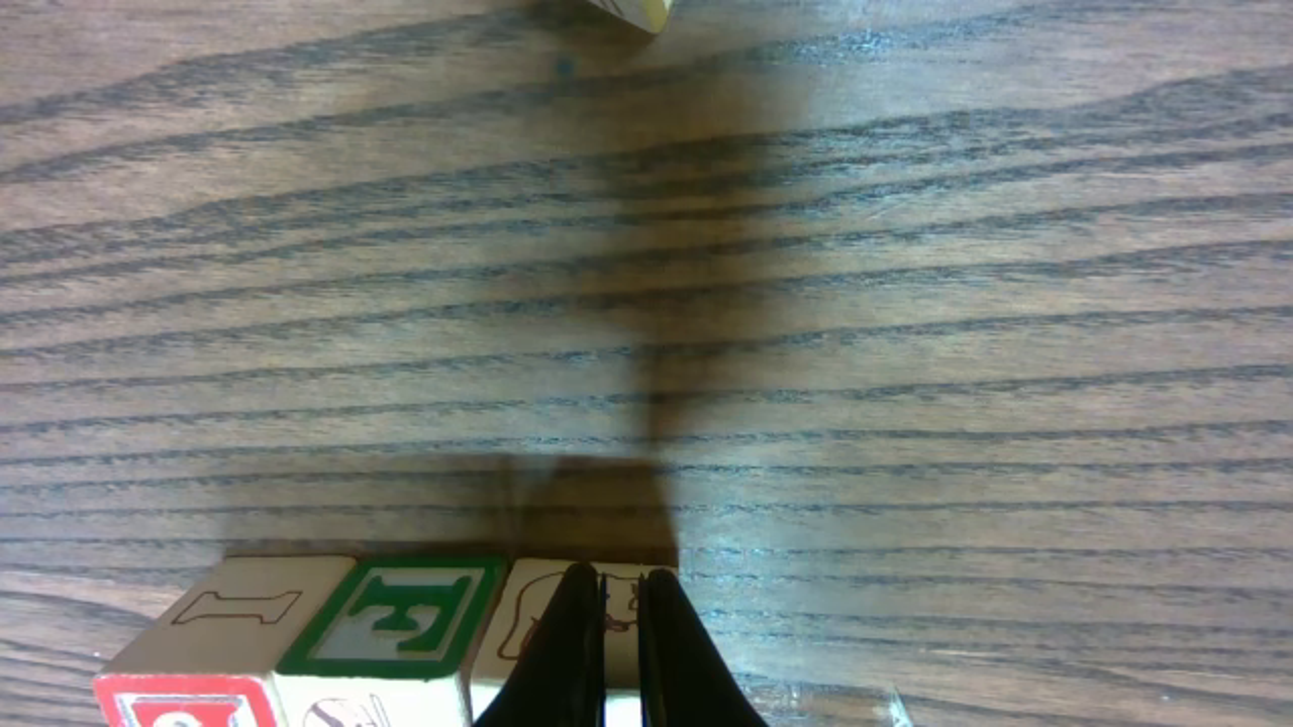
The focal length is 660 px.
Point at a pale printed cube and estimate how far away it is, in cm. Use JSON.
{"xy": [370, 673], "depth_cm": 9.8}
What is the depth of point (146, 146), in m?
0.104
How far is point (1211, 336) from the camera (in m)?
0.100
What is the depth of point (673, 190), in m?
0.100
